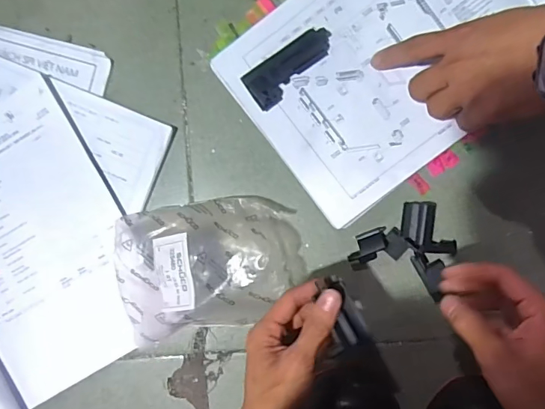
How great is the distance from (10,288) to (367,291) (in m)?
0.361

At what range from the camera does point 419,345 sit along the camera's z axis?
45.0 cm

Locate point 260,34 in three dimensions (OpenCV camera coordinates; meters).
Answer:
(-0.012, -0.163, 0.436)

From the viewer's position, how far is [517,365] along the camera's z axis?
31.8 cm

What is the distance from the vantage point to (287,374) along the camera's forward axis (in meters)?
0.340

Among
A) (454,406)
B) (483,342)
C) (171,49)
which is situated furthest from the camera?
(171,49)

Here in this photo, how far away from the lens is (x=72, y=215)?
1.505 feet

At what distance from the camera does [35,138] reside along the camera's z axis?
45.1cm

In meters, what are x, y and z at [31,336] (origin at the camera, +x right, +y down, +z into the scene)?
(-0.246, 0.135, 0.463)

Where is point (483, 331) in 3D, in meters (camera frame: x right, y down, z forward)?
(0.156, 0.094, 0.336)

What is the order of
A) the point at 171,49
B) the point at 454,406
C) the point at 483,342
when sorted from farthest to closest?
the point at 171,49 > the point at 454,406 > the point at 483,342

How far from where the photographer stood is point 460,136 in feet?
1.387

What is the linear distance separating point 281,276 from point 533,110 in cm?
26.0

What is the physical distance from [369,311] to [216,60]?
0.957ft

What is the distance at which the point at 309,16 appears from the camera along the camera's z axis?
1.419 feet

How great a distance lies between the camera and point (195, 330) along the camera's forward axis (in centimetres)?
46.6

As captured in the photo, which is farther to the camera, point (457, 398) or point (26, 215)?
point (26, 215)

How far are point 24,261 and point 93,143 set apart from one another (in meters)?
0.140

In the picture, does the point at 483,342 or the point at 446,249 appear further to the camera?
the point at 446,249

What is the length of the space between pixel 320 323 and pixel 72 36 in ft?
1.214

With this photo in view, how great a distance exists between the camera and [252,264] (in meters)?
0.389

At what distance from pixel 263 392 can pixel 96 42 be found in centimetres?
36.9
